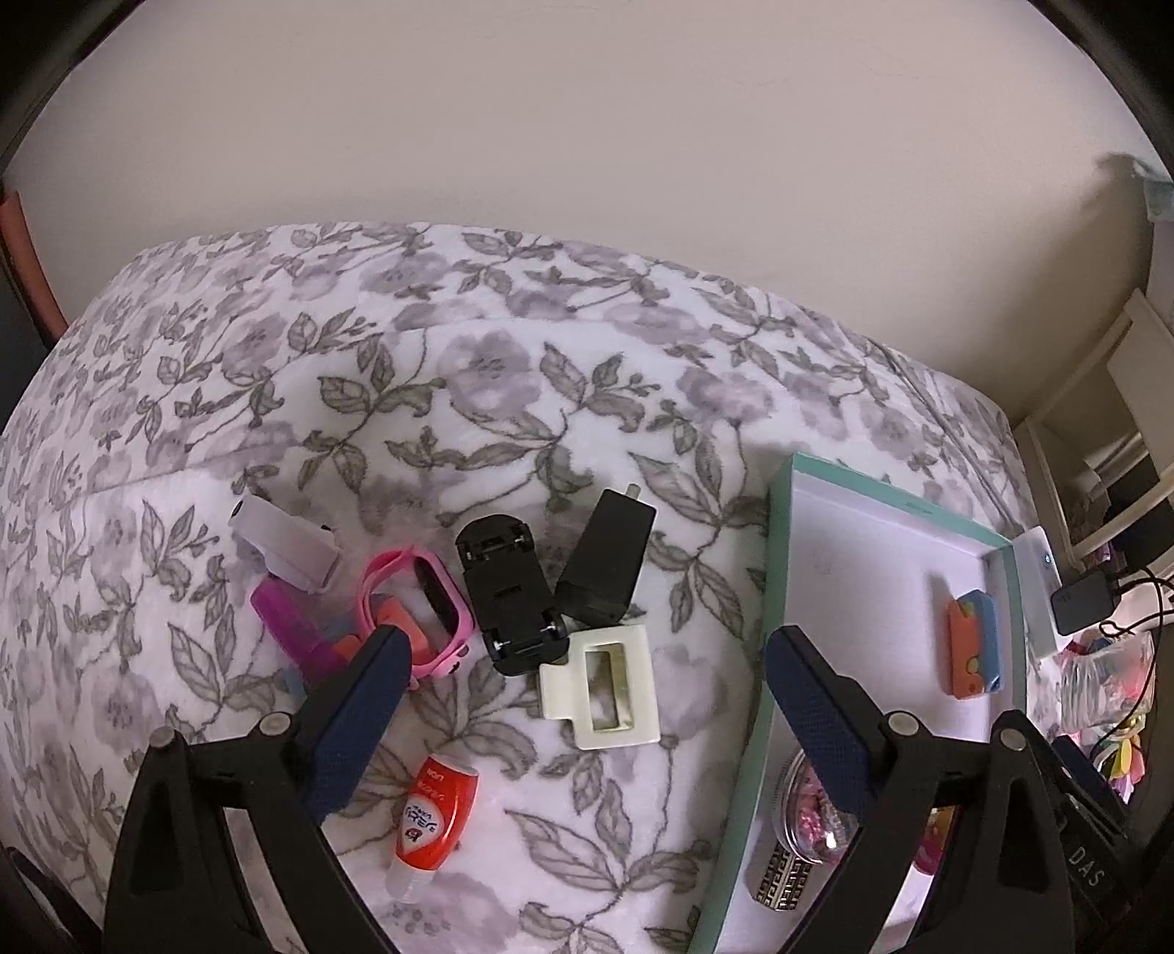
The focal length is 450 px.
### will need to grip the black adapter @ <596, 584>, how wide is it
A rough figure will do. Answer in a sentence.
My estimate is 3 cm.

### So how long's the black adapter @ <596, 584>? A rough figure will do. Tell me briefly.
close to 6 cm

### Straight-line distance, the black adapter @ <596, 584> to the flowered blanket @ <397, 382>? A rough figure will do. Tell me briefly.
Estimated: 18 cm.

